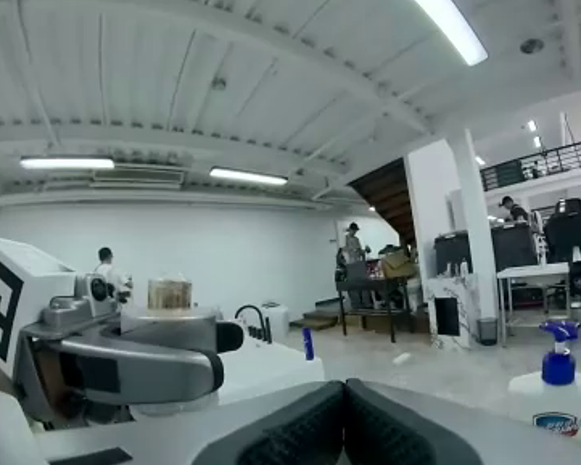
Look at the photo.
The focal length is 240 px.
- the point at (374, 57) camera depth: 2.6m
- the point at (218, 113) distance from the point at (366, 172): 3.3m
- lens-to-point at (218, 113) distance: 3.6m
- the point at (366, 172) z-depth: 5.3m
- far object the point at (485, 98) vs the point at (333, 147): the point at (333, 147)
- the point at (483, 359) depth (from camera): 2.2m
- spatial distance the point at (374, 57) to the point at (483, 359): 4.1m
